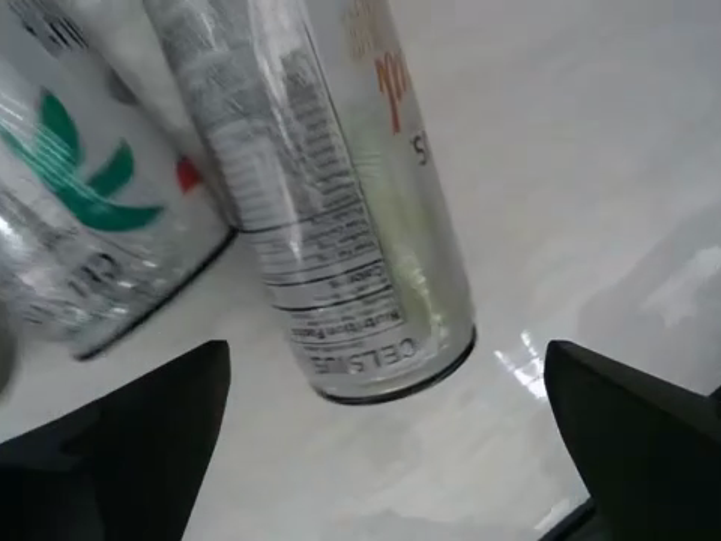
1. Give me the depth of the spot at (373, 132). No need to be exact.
about 11 cm
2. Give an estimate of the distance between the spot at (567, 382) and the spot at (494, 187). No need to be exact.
about 10 cm
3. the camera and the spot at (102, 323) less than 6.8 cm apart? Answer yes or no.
no
